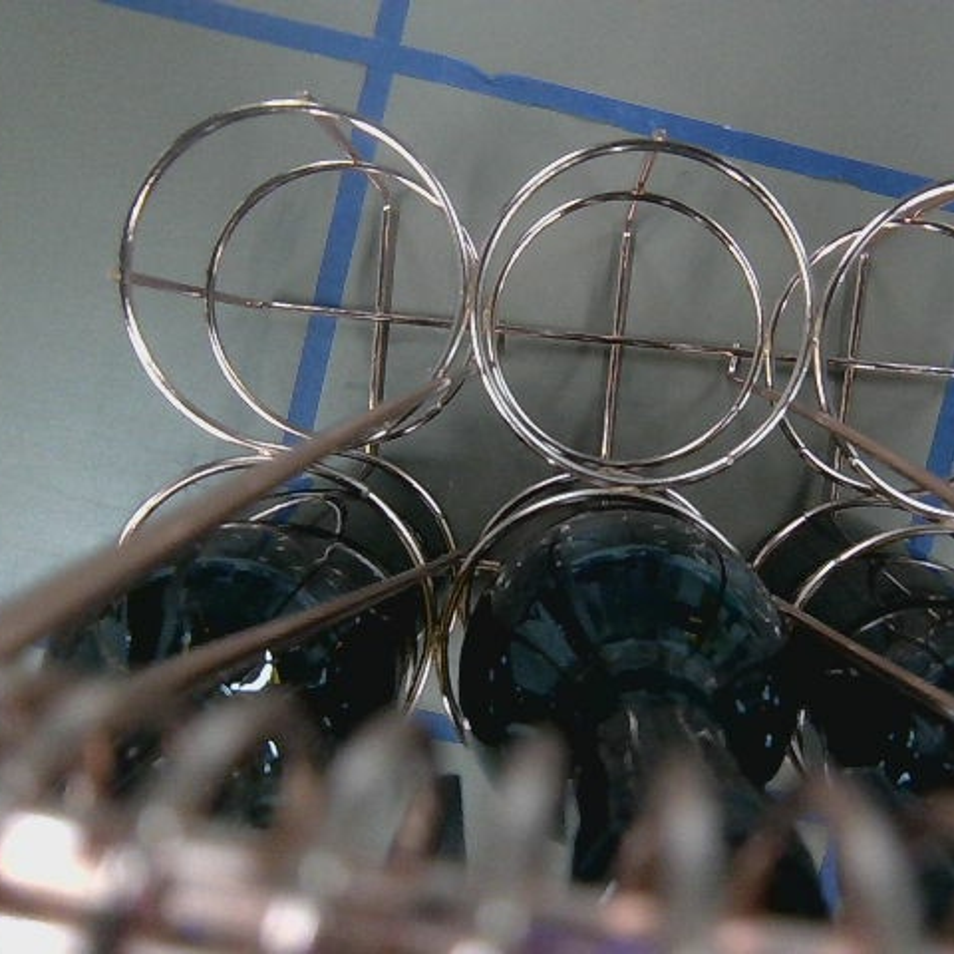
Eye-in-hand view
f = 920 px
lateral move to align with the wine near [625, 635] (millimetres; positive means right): -4
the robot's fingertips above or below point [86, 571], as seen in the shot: below
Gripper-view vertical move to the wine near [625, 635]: up
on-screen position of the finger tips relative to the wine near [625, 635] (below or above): below
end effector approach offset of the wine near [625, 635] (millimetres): 11
